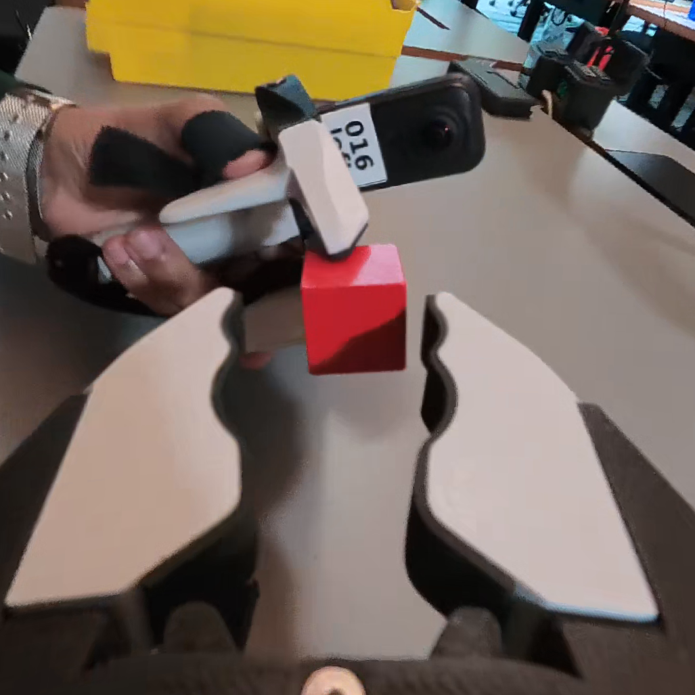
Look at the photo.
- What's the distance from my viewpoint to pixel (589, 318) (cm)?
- The camera is 35.6 centimeters from pixel (589, 318).
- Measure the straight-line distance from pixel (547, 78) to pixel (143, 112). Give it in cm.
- ~64.3 centimeters
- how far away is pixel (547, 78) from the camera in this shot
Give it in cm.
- 69.7 centimeters.
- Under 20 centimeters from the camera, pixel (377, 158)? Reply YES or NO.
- NO
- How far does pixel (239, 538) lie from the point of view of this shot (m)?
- Close to 0.073 meters.
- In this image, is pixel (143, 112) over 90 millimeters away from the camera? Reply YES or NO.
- YES
